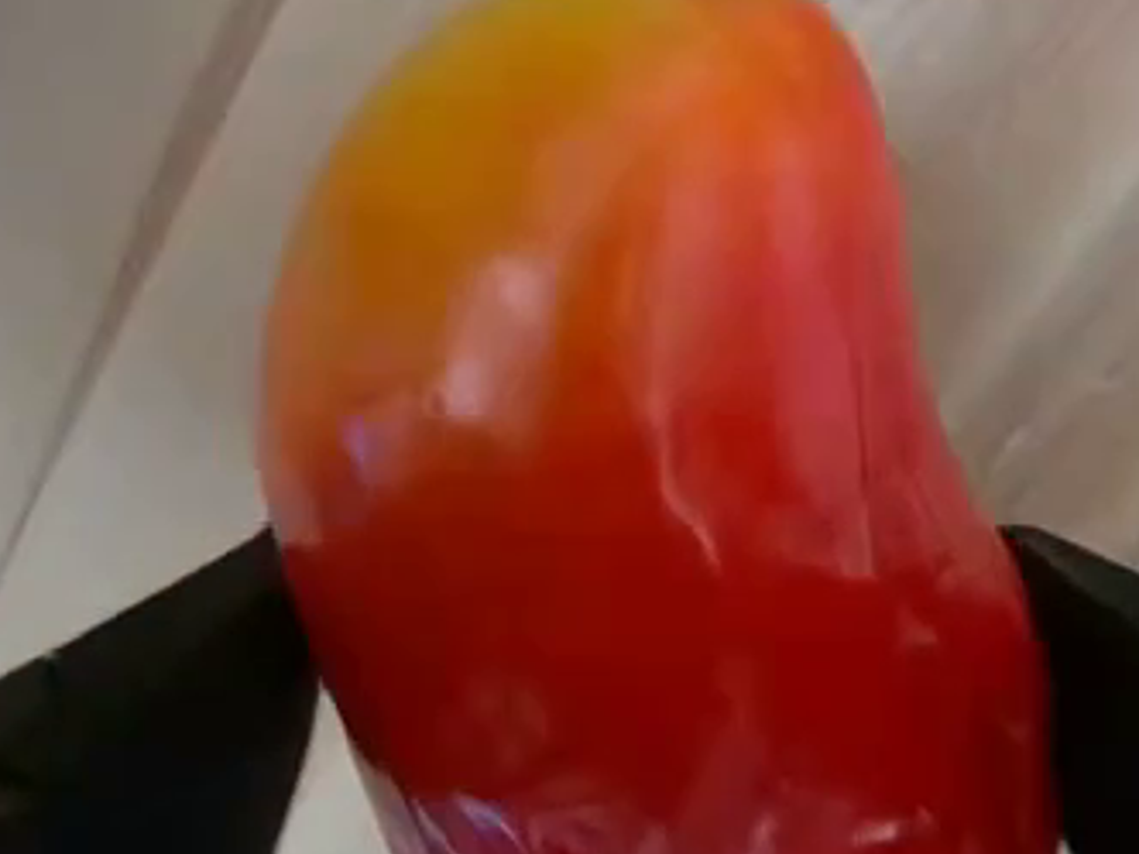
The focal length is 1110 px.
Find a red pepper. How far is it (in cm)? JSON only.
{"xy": [639, 475], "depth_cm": 7.6}
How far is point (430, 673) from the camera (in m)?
0.081
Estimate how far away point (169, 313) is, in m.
0.113
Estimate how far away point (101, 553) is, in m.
0.122
